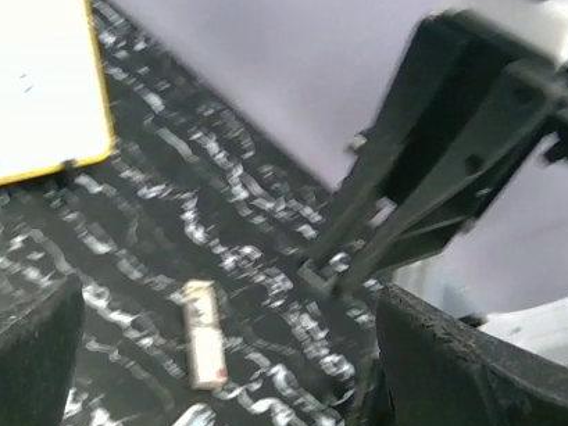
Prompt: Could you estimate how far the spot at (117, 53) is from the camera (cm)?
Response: 70.3 centimetres

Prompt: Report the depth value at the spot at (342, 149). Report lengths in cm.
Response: 84.3 centimetres

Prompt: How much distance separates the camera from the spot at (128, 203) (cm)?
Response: 58.6 centimetres

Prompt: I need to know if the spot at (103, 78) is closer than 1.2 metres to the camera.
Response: yep

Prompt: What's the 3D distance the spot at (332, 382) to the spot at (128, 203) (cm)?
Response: 31.0 centimetres

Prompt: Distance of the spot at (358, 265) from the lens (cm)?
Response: 23.8 centimetres

